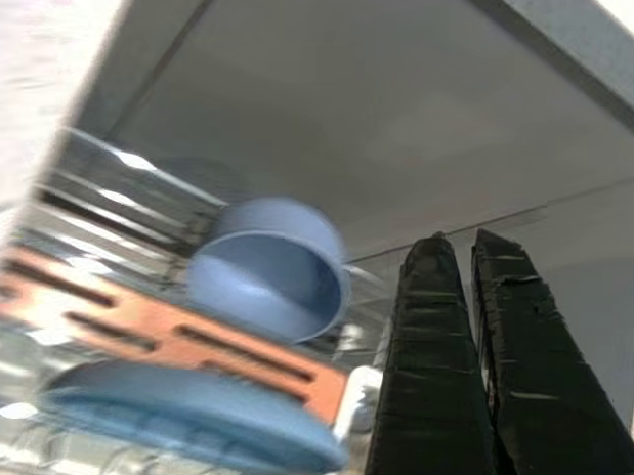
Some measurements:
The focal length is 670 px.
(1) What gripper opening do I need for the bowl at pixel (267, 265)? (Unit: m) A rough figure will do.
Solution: 0.10 m
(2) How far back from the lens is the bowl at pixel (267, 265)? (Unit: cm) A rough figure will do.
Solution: 47 cm
